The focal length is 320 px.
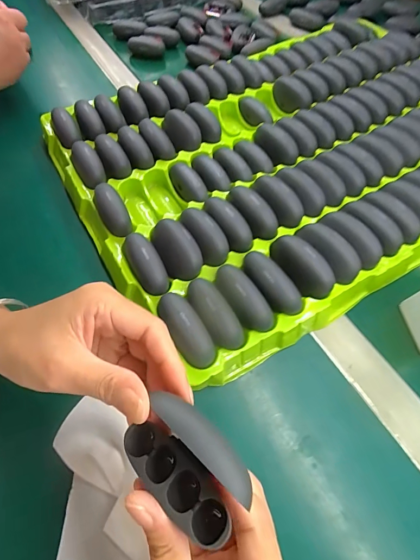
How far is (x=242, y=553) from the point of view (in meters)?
0.154

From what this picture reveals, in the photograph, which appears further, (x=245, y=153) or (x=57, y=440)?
(x=245, y=153)

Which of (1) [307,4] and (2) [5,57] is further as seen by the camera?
(1) [307,4]

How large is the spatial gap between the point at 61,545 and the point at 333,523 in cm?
19.1

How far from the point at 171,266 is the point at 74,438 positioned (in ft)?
0.527

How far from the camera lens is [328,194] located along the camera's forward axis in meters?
0.351

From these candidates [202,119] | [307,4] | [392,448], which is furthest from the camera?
[307,4]

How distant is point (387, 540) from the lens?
246 mm

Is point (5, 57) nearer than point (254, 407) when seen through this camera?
No

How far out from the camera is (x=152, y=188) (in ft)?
1.217

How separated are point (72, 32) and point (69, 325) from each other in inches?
25.85

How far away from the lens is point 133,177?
352 millimetres

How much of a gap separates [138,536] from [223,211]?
26.3 cm

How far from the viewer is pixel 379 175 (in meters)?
0.375

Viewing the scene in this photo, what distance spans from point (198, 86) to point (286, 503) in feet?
1.509

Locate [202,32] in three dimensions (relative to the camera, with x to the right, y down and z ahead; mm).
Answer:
(-15, -437, 537)

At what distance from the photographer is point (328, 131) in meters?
0.400

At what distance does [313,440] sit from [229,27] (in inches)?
24.79

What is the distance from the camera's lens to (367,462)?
268 millimetres

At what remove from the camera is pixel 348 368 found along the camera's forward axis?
0.299 m

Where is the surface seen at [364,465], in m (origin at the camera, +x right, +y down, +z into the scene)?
(0.116, 0.141, 0.266)

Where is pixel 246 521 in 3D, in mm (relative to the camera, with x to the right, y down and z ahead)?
(15, 111, 155)

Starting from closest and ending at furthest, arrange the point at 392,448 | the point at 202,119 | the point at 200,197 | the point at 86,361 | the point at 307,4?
the point at 86,361 < the point at 392,448 < the point at 200,197 < the point at 202,119 < the point at 307,4
